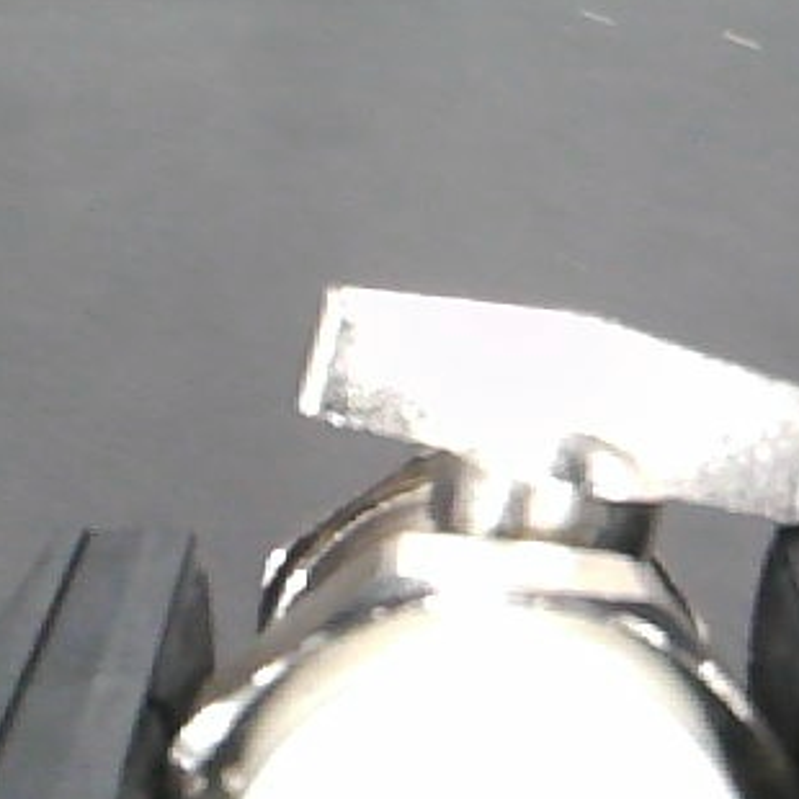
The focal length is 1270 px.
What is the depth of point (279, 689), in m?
0.089
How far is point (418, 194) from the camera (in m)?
0.716
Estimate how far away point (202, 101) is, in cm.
77.0
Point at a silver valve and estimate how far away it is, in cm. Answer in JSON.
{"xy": [496, 728], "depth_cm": 7.9}
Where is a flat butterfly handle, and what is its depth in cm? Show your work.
Location: (558, 398)
Endpoints: (548, 478), (591, 316)
Span in the image = √((591 − 548)² + (478 − 316)²) = 168 px
Real span ≈ 1.4 cm
Depth = focal length × real span ÷ span in the image = 1270 × 1.4 ÷ 168 = 10.6 cm
